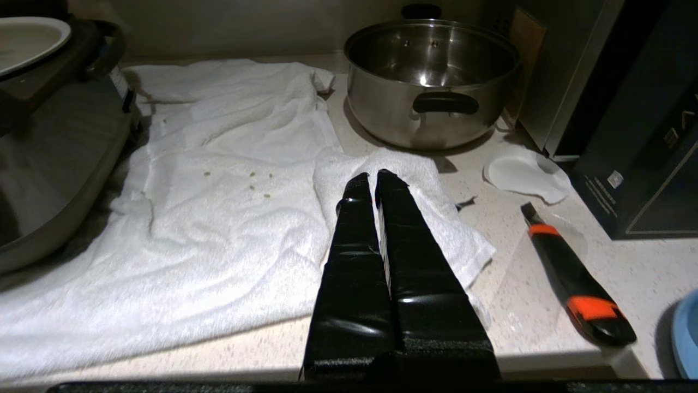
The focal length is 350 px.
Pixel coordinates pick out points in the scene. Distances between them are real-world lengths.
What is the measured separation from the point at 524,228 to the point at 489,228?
3.9 cm

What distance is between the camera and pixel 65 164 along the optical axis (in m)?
0.347

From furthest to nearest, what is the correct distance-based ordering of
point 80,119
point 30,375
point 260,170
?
point 260,170, point 80,119, point 30,375

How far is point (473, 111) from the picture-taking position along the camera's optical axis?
1.238 feet

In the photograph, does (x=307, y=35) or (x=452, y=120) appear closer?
(x=452, y=120)

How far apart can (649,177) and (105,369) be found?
0.517 meters

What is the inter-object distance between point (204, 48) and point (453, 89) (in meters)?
0.533

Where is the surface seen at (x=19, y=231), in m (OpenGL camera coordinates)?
(-0.306, -0.031, -0.322)

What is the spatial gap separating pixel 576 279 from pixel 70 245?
525mm

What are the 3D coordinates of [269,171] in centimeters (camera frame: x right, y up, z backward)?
(-10.8, 3.4, -45.9)

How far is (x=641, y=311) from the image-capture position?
1.077ft

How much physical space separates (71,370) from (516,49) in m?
0.604

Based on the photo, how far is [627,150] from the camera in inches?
13.82

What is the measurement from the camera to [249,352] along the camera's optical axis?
303 millimetres

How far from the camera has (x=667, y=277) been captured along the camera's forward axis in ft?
1.158

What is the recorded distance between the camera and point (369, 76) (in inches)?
17.55

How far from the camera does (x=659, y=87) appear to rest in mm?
311

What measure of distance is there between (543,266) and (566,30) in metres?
0.258

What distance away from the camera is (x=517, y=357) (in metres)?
0.299

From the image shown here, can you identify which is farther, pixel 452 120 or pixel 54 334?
pixel 452 120

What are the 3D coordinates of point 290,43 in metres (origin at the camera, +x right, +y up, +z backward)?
(-0.122, 0.304, -0.696)

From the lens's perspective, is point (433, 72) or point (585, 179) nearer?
point (585, 179)

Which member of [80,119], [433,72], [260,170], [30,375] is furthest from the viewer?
[433,72]
